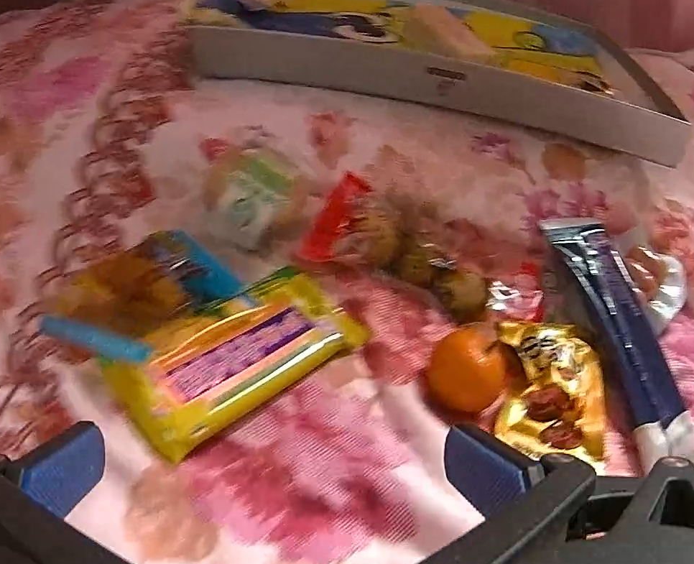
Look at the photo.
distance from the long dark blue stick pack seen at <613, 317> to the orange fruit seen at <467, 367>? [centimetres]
10.7 cm

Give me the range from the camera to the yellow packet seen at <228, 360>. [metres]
0.211 m

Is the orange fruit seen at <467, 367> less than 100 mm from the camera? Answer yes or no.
no

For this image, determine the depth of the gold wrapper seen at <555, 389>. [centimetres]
24.1 cm

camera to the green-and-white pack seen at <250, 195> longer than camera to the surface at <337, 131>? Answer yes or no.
no

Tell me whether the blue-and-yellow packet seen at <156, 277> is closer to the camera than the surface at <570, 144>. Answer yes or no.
yes

